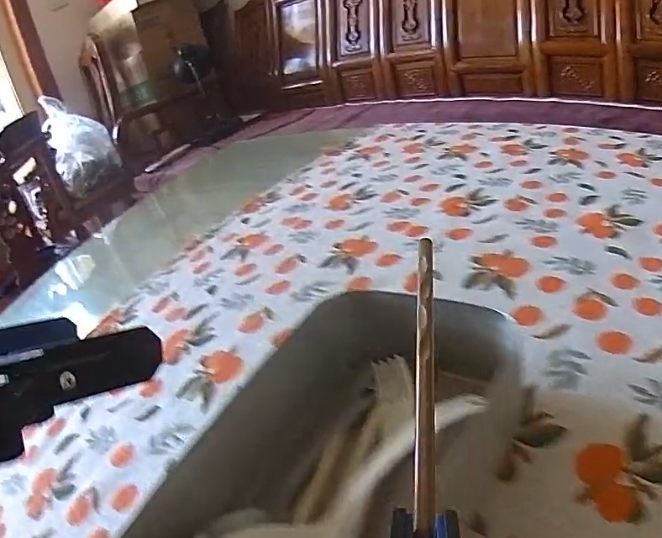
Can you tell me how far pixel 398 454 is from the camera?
0.722 ft

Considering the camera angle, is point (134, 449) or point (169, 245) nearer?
point (134, 449)

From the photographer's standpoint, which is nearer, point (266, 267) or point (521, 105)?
point (266, 267)

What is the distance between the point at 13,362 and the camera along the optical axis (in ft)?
0.402

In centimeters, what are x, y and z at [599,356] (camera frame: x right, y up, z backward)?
(15.4, -4.6, -26.7)

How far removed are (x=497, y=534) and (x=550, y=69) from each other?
1.285 meters

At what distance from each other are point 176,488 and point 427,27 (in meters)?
1.479

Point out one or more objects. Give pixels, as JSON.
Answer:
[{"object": "brown chopstick", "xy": [424, 472]}]

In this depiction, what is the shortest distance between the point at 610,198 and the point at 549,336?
21.2cm

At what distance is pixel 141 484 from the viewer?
0.973 ft

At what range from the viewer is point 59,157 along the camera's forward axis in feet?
5.912

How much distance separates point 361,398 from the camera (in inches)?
11.61

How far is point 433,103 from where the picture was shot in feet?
4.443

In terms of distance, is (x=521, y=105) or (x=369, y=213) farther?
(x=521, y=105)

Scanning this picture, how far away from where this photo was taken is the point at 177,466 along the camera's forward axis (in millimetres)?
223

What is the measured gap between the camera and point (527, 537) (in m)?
0.189

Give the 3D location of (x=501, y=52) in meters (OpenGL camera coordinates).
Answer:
(0.424, 0.611, -1.273)

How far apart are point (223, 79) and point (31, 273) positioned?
117.5cm
